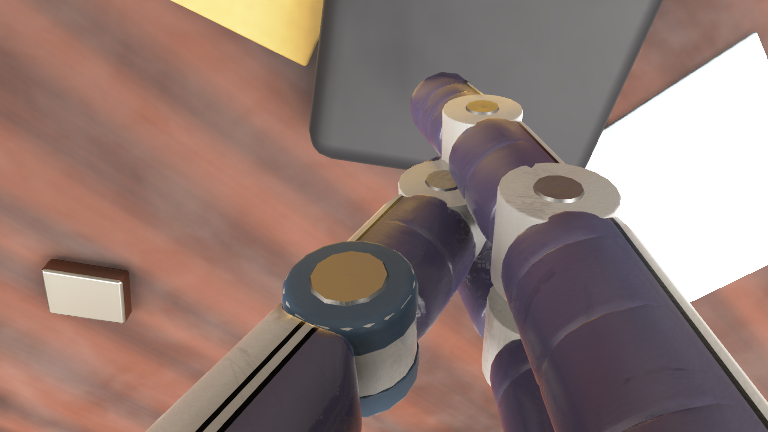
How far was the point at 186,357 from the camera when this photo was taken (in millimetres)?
296

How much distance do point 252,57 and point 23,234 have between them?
148 millimetres

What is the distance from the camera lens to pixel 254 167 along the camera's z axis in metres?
0.228

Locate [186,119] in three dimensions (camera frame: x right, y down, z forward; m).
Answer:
(-0.082, -0.040, 0.215)

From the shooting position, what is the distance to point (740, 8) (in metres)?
0.191

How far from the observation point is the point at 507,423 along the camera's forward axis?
3.09 inches

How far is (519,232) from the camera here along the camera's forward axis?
7.4 centimetres

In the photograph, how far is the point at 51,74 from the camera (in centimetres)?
20.4

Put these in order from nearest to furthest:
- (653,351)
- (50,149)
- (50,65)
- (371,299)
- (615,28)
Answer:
1. (653,351)
2. (371,299)
3. (615,28)
4. (50,65)
5. (50,149)

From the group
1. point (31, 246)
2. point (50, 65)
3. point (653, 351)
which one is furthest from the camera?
point (31, 246)

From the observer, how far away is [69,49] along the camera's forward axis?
7.82 inches

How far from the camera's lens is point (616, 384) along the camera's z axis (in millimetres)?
49

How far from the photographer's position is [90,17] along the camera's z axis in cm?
19.2

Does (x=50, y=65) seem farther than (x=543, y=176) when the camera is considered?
Yes

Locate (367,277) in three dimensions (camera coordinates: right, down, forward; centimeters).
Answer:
(-0.2, 0.9, 7.7)

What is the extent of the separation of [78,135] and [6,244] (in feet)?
0.259

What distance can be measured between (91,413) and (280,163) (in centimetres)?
22.5

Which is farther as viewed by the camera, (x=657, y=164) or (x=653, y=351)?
(x=657, y=164)

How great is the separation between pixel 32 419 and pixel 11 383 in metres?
0.035

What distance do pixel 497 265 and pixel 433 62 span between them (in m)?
0.108

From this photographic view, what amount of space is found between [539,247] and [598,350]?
0.018m

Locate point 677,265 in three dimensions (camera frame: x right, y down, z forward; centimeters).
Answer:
(14.6, 2.5, 25.7)

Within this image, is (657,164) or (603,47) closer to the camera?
(603,47)
